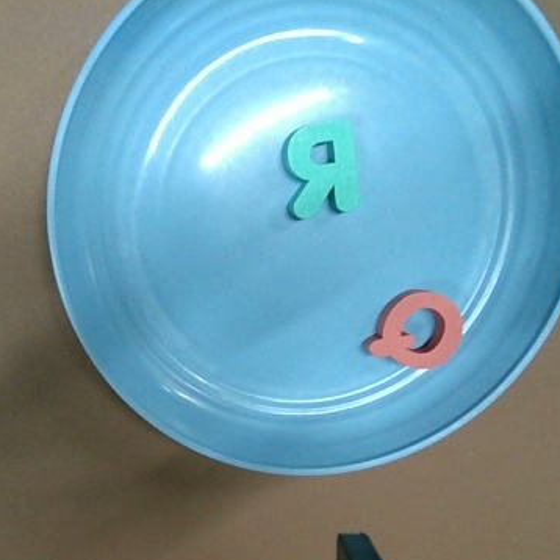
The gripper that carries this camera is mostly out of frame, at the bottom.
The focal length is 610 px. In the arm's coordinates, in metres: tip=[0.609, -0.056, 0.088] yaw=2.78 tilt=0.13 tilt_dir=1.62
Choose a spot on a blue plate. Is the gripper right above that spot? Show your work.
Blue plate: pixel (166, 398)
Going straight down, the gripper lands at: (160, 441)
Gap right in the picture ≈ 0.003 m
Gap up in the picture ≈ 0.014 m
Picture right, in the arm's axes = (cos(yaw), sin(yaw)) = (cos(2.78), sin(2.78)) = (-0.935, 0.354)
Picture up, in the arm's axes = (-sin(yaw), cos(yaw)) = (-0.354, -0.935)
Move = gap right × picture right + gap up × picture up = 0.003 × (-0.935, 0.354) + 0.014 × (-0.354, -0.935) = (-0.008, -0.012) m
New position = tip + move = (0.609, -0.056) + (-0.008, -0.012) = (0.601, -0.068) m
Length of the move = √((-0.008)² + (-0.012)²) = 0.014 m
Lined up (within 0.02 m)? 0.014 < 0.02, so yes
